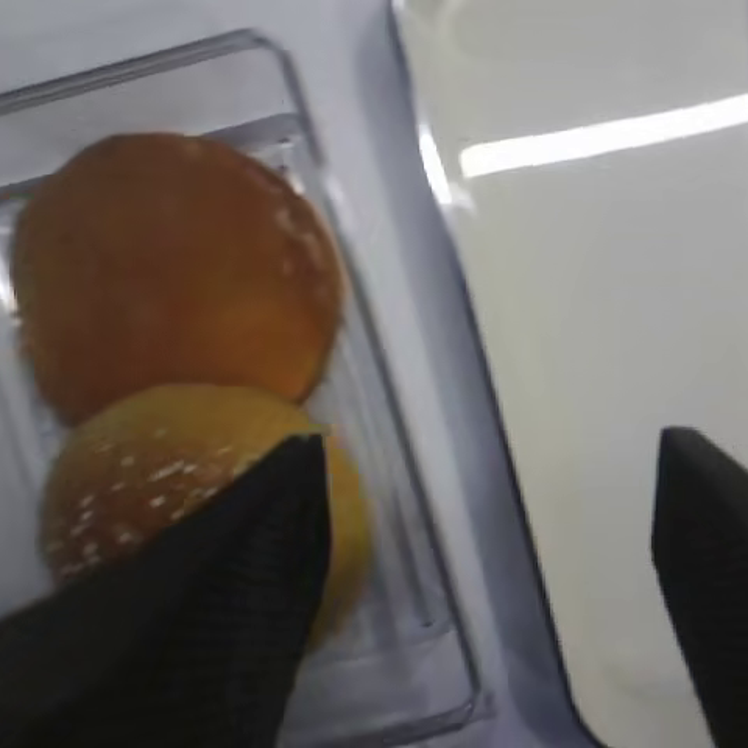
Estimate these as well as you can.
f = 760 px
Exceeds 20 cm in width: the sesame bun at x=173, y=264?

No.

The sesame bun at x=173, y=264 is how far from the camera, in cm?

21.8

